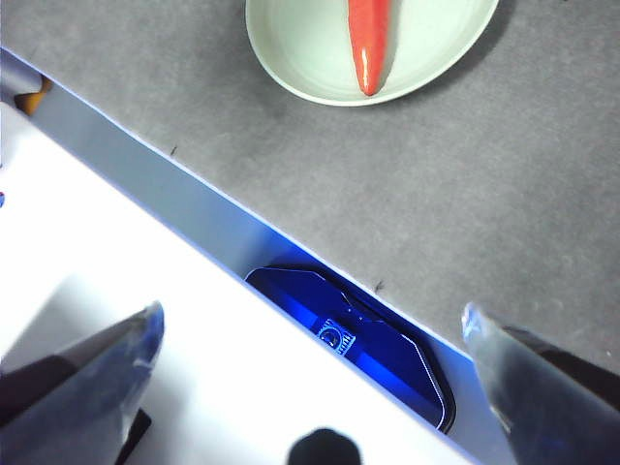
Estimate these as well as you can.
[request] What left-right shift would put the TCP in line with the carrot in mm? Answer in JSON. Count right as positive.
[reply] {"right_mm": 39}
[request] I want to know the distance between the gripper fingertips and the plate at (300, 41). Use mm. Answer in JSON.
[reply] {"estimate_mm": 303}
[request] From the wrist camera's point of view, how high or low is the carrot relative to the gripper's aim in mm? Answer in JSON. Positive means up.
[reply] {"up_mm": 104}
